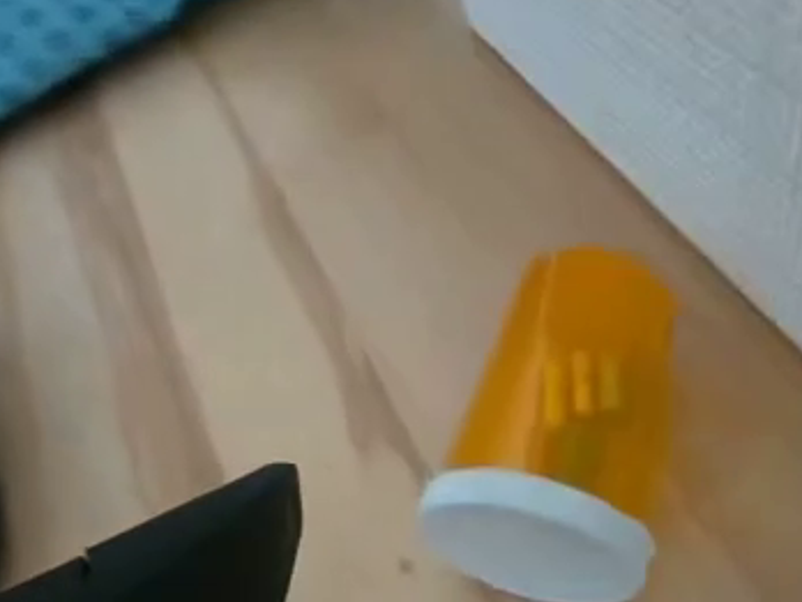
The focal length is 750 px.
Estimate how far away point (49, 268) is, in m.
0.252
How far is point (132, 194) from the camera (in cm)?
26.6
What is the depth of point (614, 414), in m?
0.150
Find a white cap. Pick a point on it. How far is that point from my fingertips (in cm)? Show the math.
Where the fingertips would meet: at (568, 493), depth ≈ 10.9 cm
White cap: at (526, 531), depth ≈ 13.6 cm
Forward = object depth − fingertip depth = 13.6 − 10.9 = 2.7 cm
Right of the fingertips ≈ -0.5 cm
Down from the fingertips ≈ 1.2 cm
Distance = √(forward² + right² + down²) = √(2.7² + (-0.5)² + 1.2²) = 3.0 cm
